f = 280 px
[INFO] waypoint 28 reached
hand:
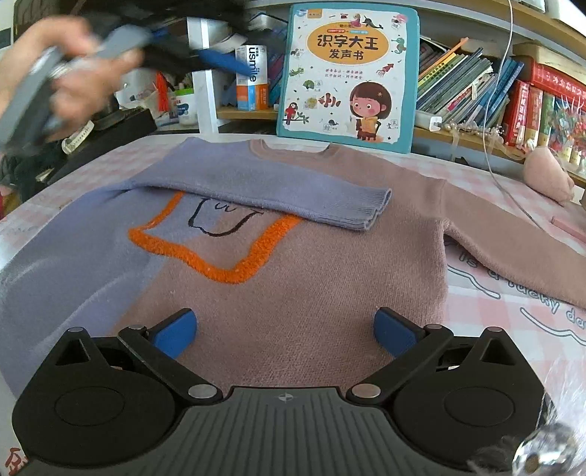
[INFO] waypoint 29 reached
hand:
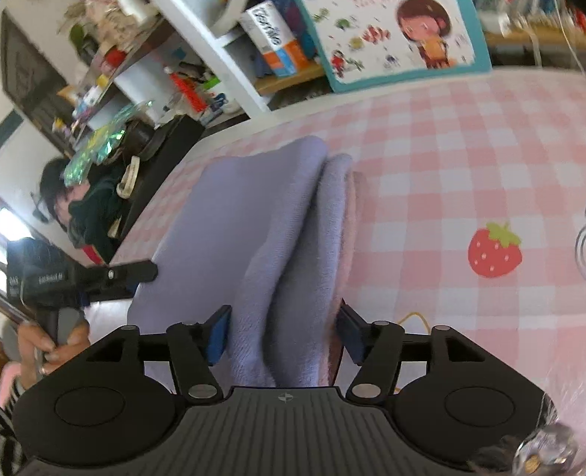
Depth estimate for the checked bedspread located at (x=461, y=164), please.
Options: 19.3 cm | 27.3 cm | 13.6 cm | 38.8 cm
19.3 cm

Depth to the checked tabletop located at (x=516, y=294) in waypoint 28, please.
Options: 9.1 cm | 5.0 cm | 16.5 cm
16.5 cm

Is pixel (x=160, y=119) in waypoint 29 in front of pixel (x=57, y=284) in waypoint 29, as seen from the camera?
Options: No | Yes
No

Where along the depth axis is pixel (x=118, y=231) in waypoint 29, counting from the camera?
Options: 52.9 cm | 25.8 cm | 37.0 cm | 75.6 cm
52.9 cm

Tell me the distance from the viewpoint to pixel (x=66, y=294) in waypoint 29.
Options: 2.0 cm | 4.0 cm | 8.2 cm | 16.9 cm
16.9 cm

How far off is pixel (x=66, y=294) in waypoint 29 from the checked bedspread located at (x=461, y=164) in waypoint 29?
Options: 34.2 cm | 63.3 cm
34.2 cm

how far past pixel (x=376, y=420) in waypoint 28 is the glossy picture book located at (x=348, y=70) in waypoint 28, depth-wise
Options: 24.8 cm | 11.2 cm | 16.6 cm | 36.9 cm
36.9 cm

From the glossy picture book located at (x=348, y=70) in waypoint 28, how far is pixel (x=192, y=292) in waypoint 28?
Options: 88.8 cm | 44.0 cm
44.0 cm

